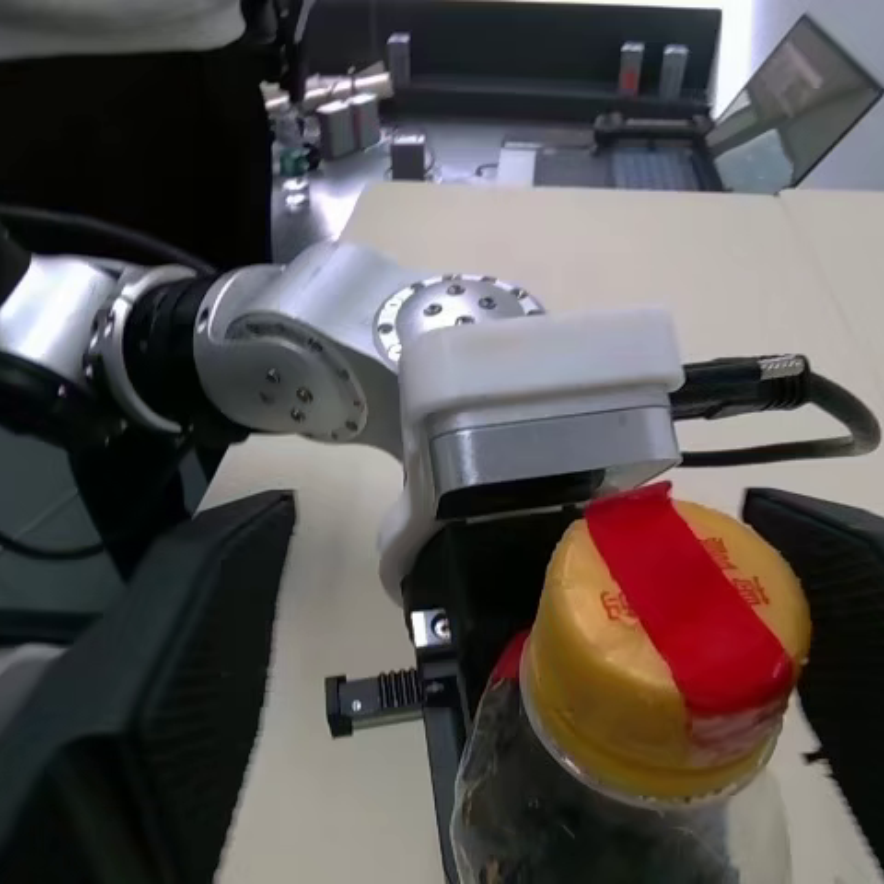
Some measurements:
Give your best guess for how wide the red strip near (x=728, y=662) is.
I'd put it at 1.0 cm.

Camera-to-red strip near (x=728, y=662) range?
The red strip near (x=728, y=662) sits about 6.9 cm away.

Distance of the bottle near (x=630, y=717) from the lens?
I'd say 7.3 cm.

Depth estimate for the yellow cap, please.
Looks like 7.4 cm.

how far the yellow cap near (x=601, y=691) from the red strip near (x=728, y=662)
approx 1.3 cm

